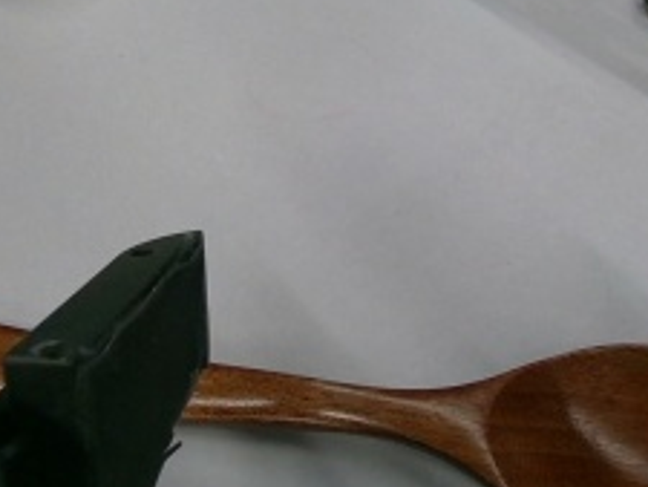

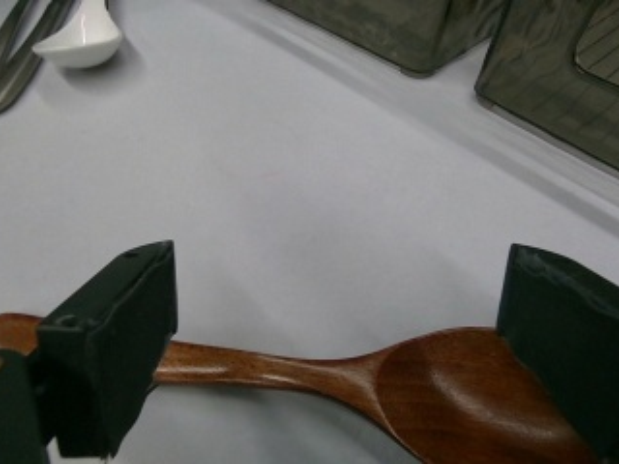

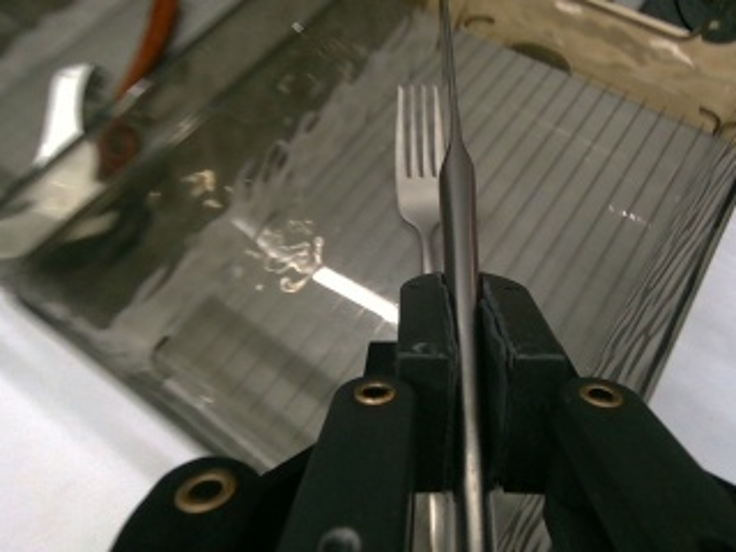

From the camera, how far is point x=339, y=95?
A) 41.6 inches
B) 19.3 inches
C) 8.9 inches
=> C
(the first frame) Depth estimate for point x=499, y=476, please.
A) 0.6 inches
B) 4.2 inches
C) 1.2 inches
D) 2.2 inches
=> B
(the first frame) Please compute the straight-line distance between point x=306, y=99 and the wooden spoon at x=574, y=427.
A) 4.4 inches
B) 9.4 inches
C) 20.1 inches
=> A
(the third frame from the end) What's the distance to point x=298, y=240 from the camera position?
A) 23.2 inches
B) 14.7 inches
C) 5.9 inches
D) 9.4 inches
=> C
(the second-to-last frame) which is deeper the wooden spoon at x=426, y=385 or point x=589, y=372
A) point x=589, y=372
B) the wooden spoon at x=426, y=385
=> B
